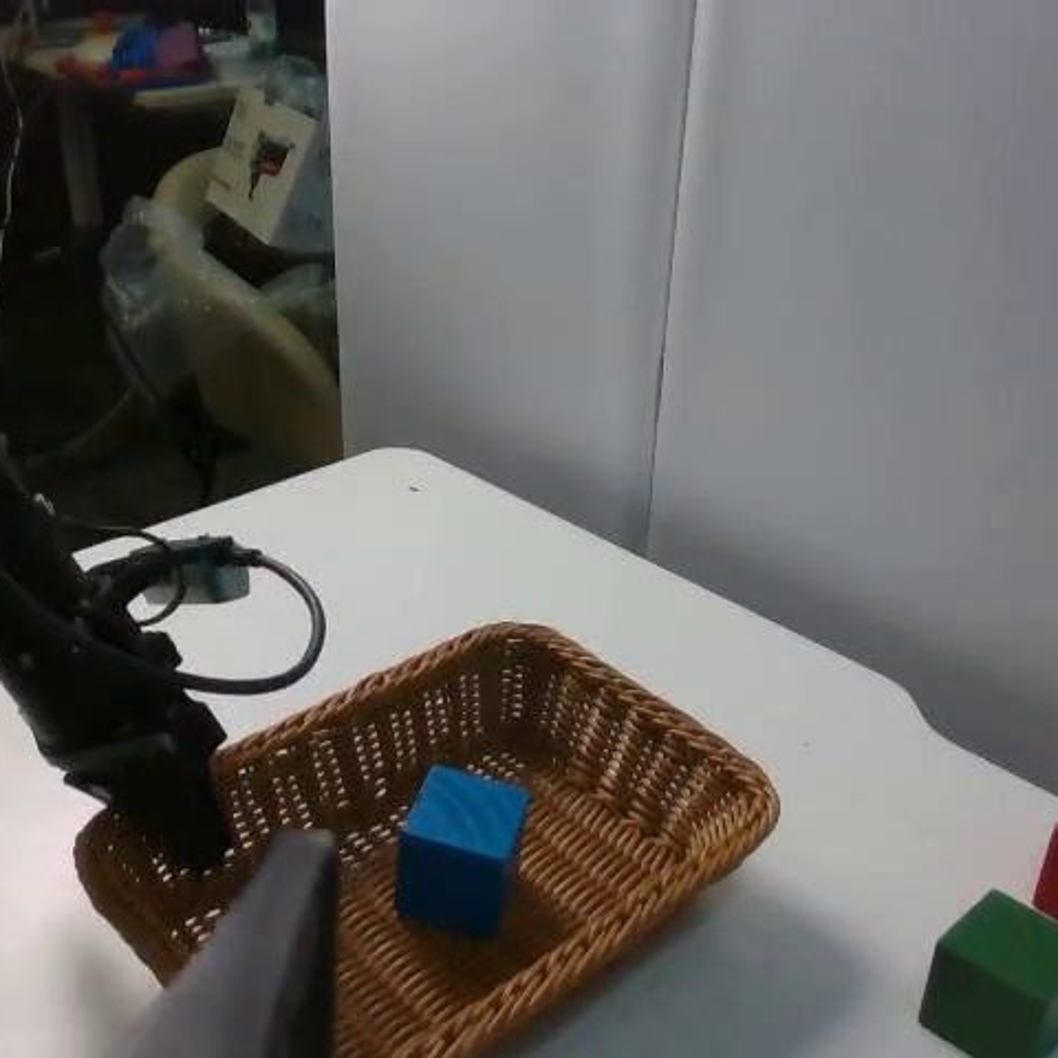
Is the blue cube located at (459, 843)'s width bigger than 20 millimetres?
yes
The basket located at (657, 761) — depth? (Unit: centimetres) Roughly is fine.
approx. 69 centimetres
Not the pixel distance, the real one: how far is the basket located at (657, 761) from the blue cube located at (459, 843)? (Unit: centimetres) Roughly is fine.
approx. 13 centimetres
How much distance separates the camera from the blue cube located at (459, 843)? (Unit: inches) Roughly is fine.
approx. 24 inches
